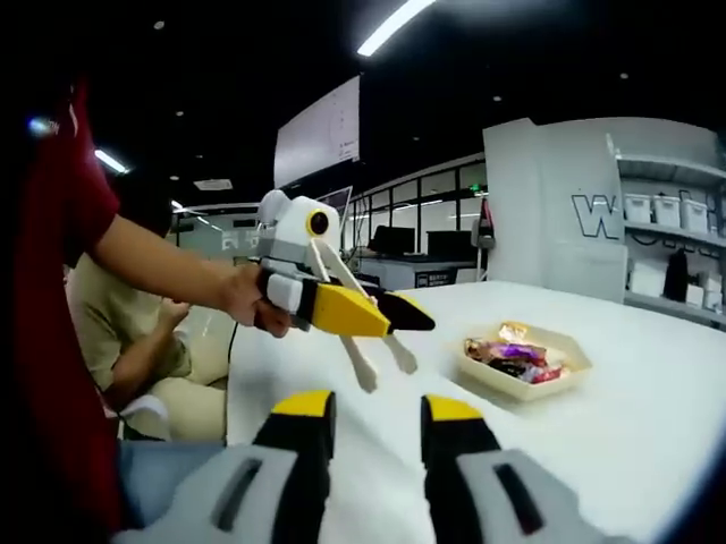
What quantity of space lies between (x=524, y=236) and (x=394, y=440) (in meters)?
2.615

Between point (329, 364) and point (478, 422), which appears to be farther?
point (329, 364)

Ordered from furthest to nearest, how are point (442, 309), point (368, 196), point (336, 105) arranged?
point (368, 196)
point (336, 105)
point (442, 309)

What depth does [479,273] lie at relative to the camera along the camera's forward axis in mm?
2554

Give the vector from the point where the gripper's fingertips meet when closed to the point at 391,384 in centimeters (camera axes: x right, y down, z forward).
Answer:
(1.0, 6.4, 14.0)

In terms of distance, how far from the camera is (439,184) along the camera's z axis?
372.9cm

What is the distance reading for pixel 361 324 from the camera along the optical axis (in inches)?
4.93

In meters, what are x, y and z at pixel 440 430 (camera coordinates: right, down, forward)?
(0.025, 0.054, 0.074)

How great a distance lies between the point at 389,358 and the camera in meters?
0.337

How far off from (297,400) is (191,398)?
1.838 ft

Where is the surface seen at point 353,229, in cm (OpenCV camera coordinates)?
(-49.3, -132.3, 555.9)

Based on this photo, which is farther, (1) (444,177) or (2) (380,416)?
(1) (444,177)

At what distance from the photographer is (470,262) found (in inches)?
104.76

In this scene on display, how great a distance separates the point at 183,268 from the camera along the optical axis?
0.213m

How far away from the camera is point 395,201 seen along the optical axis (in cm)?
473.1

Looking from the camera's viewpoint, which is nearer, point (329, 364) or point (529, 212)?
point (329, 364)

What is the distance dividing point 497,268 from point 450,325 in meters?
2.337

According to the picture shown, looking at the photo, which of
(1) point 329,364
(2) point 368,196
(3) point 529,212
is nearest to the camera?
(1) point 329,364

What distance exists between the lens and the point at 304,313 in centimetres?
14.8

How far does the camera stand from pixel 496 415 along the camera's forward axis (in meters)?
0.193

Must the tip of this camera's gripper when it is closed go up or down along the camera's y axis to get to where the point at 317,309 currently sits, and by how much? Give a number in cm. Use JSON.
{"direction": "up", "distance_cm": 4.0}

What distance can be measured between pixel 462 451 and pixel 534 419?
19.4cm

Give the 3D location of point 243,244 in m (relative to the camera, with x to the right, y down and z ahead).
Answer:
(-2.992, -0.934, 4.812)

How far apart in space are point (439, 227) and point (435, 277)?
68.41 inches

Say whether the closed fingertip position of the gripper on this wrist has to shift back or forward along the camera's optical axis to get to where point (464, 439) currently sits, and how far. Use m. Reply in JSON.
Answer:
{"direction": "back", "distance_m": 0.061}

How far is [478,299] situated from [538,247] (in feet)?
6.391

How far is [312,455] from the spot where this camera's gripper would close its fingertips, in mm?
74
